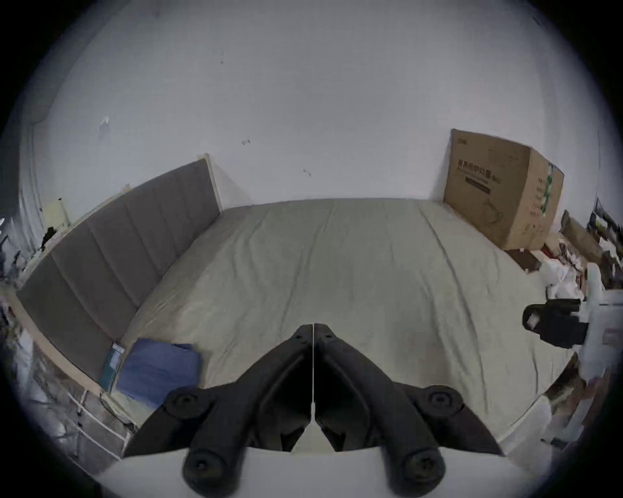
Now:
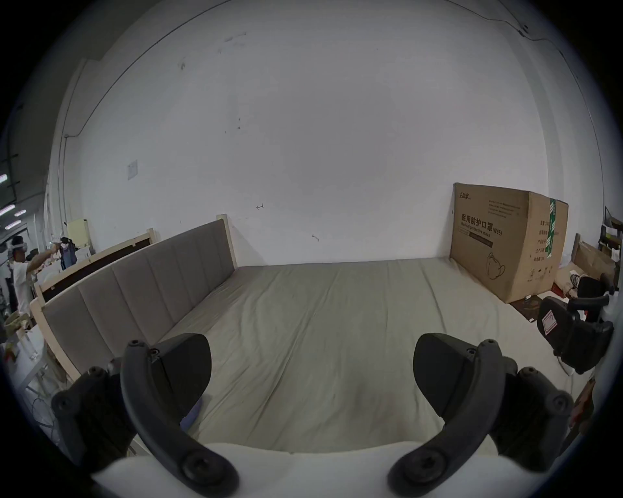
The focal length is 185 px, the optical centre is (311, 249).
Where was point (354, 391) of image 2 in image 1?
[373, 324]
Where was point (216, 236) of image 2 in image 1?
[200, 176]
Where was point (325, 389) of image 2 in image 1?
[343, 323]
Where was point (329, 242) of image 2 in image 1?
[322, 177]
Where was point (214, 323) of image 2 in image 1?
[205, 267]
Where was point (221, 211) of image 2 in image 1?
[203, 151]
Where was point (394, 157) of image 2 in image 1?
[393, 95]
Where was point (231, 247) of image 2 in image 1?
[215, 189]
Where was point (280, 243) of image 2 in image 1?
[270, 179]
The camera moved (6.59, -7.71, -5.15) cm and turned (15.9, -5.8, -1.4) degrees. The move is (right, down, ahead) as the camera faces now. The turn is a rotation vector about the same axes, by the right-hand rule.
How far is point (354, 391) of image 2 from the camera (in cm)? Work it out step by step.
In image 1: (373, 324)
Lens distortion: too large to triangulate
Depth ~ 35.4 cm
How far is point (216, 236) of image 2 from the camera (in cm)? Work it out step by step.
In image 1: (200, 176)
Lens distortion: too large to triangulate
Depth ~ 101.3 cm
